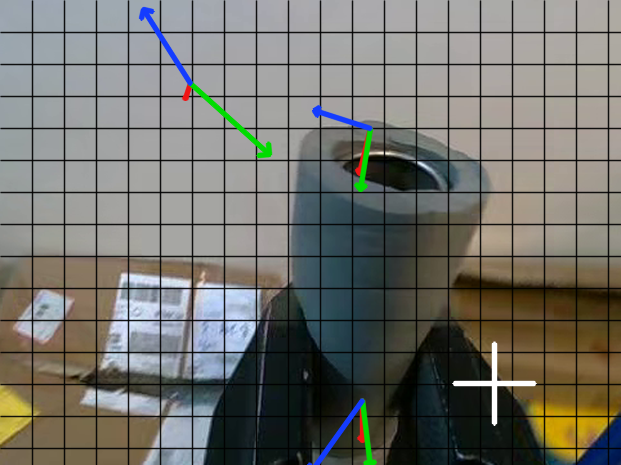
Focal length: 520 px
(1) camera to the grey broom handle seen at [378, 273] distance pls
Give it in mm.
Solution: 65
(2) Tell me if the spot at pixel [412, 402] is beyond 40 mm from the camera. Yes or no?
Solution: Yes
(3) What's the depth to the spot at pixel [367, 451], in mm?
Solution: 97
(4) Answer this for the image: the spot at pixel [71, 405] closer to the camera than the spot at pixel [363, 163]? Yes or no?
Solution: No
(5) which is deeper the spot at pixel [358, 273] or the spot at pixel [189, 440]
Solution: spot at pixel [189, 440]
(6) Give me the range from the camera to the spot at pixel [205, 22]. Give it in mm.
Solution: 451
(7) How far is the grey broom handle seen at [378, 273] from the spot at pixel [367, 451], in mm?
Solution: 48
